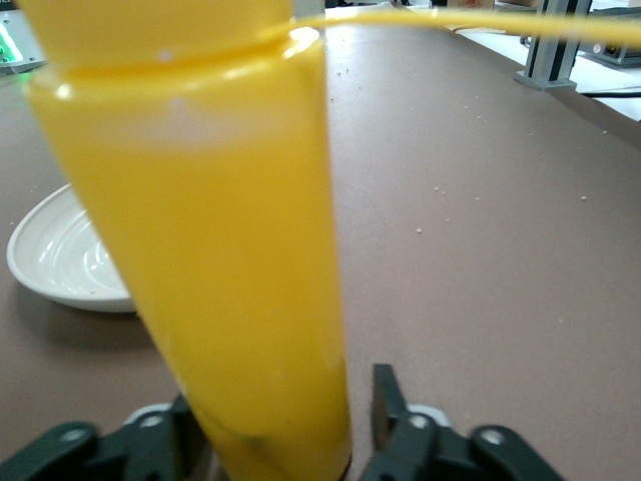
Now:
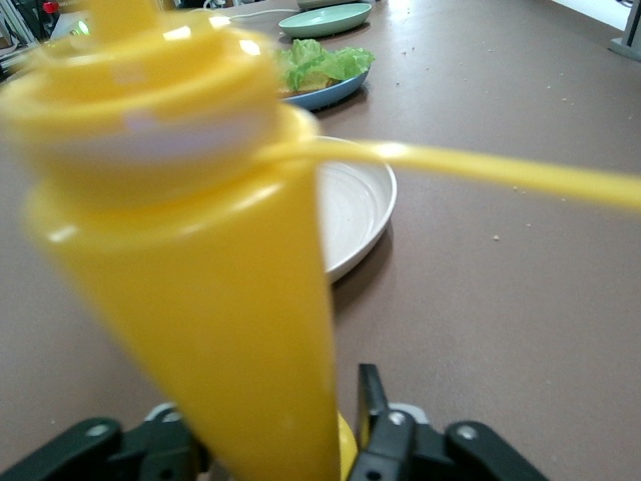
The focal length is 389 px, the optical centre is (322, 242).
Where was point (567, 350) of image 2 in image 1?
[480, 323]
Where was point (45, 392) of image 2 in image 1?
out of view
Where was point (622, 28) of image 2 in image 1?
[523, 63]
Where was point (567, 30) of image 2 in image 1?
[481, 62]
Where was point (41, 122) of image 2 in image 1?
out of view
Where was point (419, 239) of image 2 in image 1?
[348, 233]
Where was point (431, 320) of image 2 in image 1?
[358, 303]
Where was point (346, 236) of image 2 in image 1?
hidden
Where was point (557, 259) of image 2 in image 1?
[472, 247]
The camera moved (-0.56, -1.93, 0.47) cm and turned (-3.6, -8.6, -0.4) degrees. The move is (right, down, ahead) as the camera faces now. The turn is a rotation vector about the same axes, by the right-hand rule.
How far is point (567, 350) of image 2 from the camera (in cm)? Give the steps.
In image 1: (480, 323)
Lens distortion: small
With the camera's turn undone = (480, 323) rotated by (3.6, 8.6, 0.4) degrees = (550, 304)
Shift in y = 304 - 350 = -46 px
Pixels from centre = 304 - 242 = 62 px
Depth = (focal length * move down - pixels from centre * move ahead) / shift = (389 * (-1.93) - 62 * 0.47) / (-46) = (-750.77 - 29.14) / (-46) = -779.91 / (-46) = 17.0 cm
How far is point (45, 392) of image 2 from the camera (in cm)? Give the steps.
In image 1: out of view, so can't triangulate
Estimated depth: about 19.6 cm
